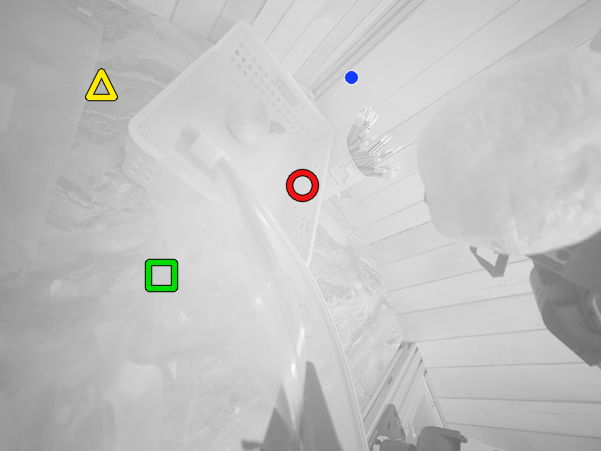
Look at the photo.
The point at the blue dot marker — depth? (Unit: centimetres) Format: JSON {"value_cm": 66.4}
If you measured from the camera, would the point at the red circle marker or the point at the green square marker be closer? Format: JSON {"value": "point at the green square marker"}
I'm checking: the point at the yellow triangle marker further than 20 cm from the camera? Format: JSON {"value": true}
